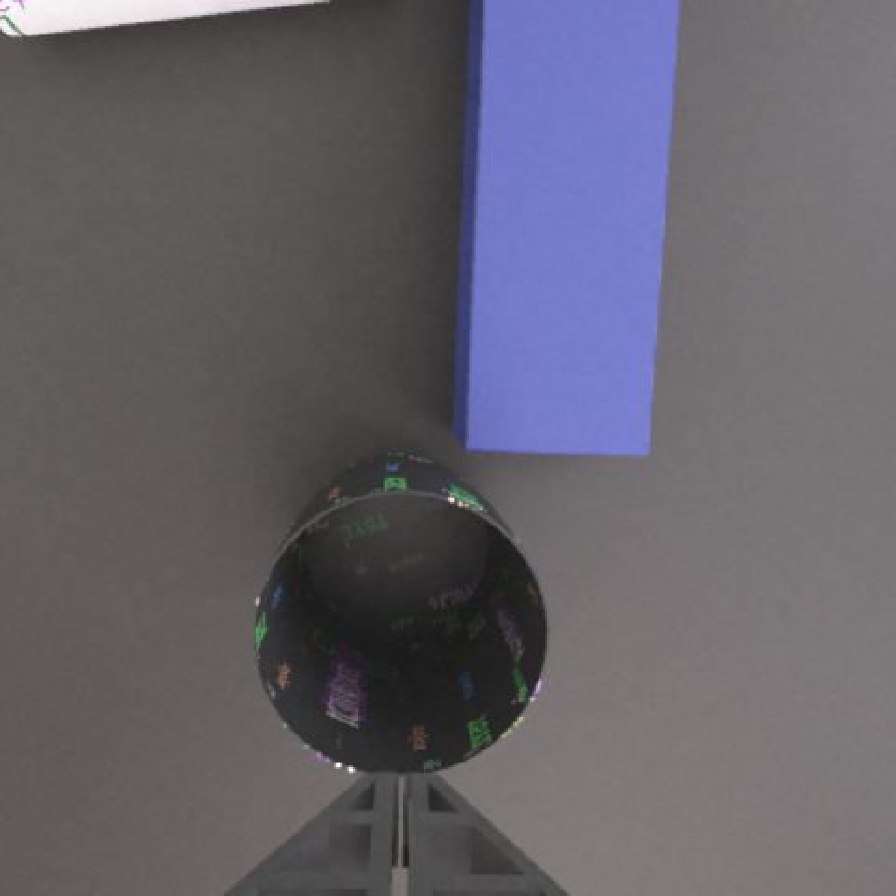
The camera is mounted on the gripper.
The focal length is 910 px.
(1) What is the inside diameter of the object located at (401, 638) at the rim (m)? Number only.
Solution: 0.08
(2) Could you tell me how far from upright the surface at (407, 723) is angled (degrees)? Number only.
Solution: 1
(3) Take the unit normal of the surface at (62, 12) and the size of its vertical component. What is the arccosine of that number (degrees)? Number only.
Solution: 73
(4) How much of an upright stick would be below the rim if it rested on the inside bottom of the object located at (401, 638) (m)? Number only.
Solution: 0.10
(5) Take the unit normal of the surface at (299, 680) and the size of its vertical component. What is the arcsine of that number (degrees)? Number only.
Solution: 1
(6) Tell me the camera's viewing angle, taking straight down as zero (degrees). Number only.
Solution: 9
